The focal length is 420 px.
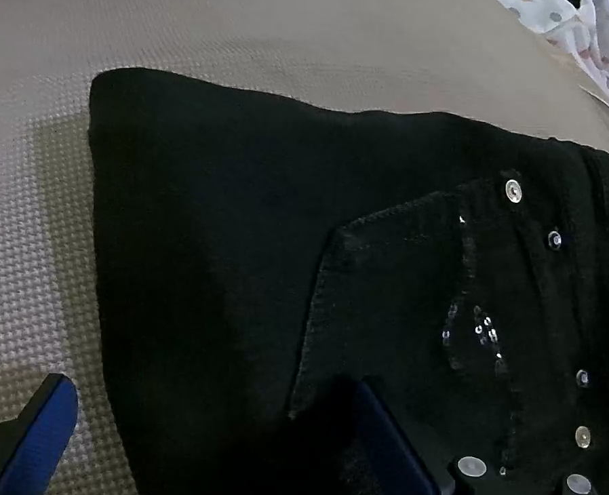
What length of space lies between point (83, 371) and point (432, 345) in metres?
0.13

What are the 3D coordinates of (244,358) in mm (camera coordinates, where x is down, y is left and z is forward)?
(33, 17, 122)

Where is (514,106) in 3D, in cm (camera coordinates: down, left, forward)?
(-12.6, -19.7, 33.1)

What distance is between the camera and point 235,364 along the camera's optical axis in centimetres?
12.0

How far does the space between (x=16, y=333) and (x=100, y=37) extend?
0.17m

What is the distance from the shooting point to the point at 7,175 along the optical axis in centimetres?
13.6

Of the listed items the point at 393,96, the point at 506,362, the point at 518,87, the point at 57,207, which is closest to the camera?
the point at 57,207

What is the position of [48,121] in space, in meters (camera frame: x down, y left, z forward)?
(-0.058, 0.111, 0.154)

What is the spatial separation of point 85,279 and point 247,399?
7.1 centimetres

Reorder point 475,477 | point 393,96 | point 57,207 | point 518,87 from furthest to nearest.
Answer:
point 518,87, point 393,96, point 57,207, point 475,477

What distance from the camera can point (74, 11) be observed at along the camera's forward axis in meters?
0.19

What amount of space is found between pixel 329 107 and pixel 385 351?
13.6 cm

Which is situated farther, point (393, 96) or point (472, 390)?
point (393, 96)

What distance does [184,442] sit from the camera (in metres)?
0.11

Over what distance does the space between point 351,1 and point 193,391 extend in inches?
12.74

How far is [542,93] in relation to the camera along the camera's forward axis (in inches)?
15.32

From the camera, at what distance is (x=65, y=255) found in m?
0.13

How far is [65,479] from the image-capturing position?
99 mm

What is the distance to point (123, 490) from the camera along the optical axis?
105mm

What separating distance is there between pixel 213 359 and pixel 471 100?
11.12 inches

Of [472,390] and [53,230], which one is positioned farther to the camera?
[472,390]

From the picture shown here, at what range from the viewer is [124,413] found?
4.45 inches
